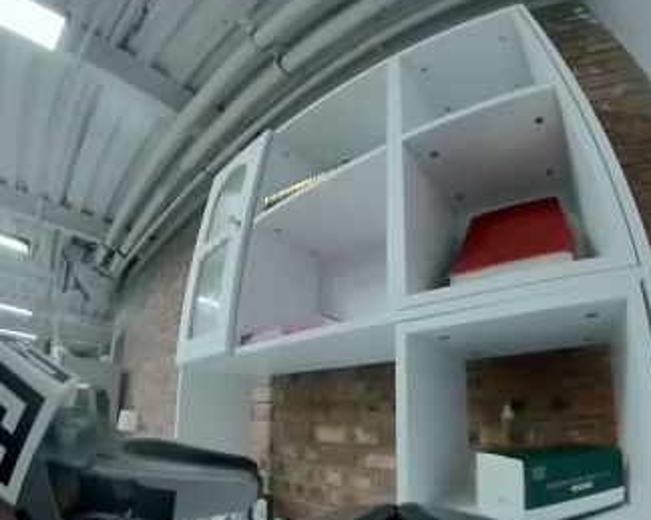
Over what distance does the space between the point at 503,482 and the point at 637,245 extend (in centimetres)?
28.6

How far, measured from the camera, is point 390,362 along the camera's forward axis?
70.0cm

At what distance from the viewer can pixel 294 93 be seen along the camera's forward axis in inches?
57.68

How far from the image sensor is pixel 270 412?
94.4 cm

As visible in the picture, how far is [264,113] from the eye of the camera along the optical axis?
1.61 meters

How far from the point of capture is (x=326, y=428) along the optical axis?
0.76 m

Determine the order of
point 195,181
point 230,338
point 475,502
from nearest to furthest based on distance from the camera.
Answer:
point 475,502 < point 230,338 < point 195,181

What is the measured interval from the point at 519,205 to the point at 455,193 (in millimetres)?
133

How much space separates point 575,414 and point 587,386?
58mm

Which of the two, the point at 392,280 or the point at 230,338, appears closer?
the point at 392,280

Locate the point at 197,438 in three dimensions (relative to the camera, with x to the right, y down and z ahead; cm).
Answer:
(-38.4, 47.1, 74.7)

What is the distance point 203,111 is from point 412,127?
1.40 m

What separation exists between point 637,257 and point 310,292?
0.74 meters

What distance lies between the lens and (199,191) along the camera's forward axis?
2.29 m

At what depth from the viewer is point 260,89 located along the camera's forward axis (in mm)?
1451

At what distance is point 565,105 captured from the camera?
13.62 inches

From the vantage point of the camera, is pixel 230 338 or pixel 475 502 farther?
pixel 230 338

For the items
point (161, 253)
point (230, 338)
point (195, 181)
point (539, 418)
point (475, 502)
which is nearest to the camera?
point (475, 502)

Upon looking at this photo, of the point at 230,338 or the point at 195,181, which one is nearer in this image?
the point at 230,338

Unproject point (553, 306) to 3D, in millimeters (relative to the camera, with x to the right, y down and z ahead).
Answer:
(228, 34, 252)

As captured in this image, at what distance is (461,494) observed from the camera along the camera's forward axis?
0.32 metres

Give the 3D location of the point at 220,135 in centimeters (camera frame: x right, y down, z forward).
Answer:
(-57.6, -68.7, 171.2)

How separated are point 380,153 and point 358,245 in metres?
0.31
